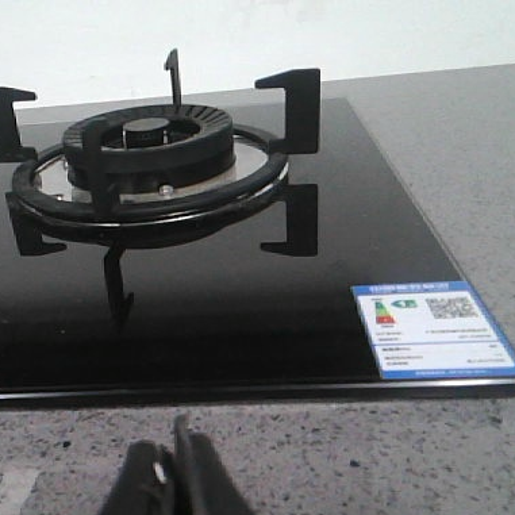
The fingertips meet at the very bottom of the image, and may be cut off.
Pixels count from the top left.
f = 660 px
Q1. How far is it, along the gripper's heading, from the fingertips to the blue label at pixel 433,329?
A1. It's 5 in.

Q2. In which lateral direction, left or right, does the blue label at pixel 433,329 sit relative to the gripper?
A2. My answer: right.

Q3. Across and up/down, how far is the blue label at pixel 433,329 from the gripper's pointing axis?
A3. The gripper should go 4 in to the right and 1 in down.

